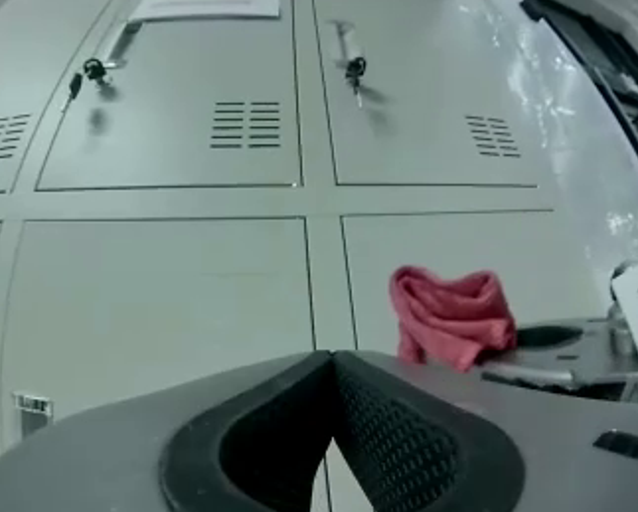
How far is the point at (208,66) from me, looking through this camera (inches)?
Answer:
From the look of it, the point at (208,66) is 11.3 inches from the camera.
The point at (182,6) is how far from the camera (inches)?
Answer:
From the look of it, the point at (182,6) is 12.2 inches from the camera.
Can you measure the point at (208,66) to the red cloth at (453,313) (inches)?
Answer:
A straight line from the point at (208,66) to the red cloth at (453,313) would be 13.5 inches long.
